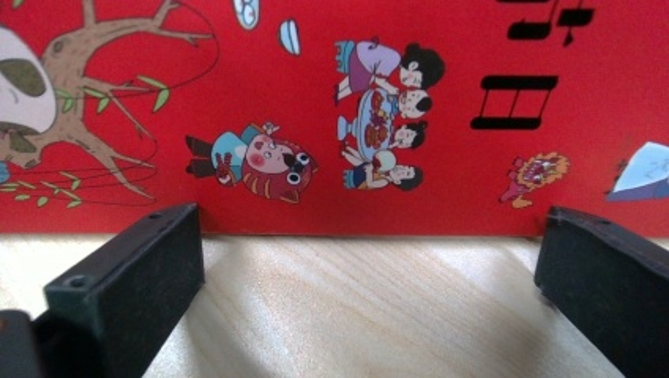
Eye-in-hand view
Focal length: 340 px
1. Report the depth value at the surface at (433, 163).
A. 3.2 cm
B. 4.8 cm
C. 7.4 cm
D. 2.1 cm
C
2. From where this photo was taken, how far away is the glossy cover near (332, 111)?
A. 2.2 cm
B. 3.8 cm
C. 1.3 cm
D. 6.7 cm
D
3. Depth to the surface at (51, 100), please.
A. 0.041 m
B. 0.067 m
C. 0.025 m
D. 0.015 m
B
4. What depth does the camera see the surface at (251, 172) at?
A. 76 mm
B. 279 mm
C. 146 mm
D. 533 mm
A
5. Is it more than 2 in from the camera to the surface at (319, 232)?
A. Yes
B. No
A
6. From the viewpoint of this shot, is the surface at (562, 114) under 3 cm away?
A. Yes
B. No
B
